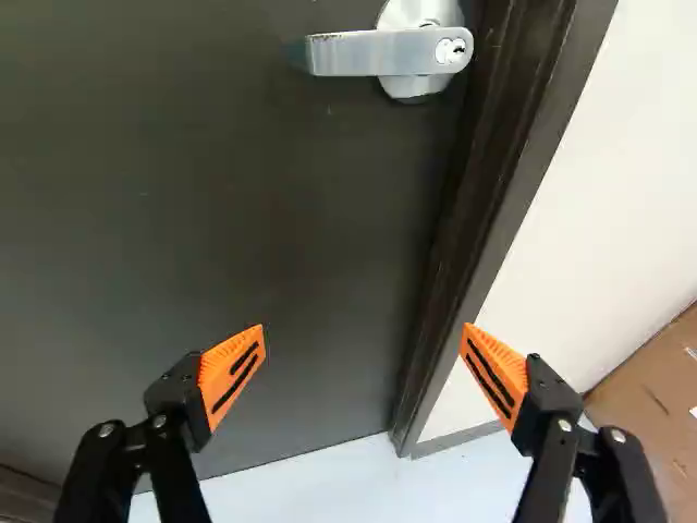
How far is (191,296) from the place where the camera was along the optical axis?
14.12 inches

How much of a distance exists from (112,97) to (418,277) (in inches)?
16.14

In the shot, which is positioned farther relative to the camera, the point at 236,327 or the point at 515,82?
the point at 236,327

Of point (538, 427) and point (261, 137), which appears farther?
point (261, 137)

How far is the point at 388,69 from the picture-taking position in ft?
0.602

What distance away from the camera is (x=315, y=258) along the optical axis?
36.3 centimetres

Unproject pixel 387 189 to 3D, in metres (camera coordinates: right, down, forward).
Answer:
(0.036, -0.103, 0.321)

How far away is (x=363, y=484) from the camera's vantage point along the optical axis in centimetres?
80.2

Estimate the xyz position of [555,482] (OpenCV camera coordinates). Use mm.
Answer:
(66, 70, 85)

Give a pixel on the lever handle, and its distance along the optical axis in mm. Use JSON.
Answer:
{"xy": [365, 52], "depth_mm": 176}

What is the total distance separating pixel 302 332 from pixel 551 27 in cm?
46.5

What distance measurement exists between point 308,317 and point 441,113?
0.340m

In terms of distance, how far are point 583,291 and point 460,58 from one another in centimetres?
51.4

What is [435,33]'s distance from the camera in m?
0.176

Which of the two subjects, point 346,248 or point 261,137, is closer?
point 261,137

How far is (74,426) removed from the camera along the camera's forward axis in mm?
488

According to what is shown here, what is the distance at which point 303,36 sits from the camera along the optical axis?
216mm

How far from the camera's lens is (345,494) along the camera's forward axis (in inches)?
30.86
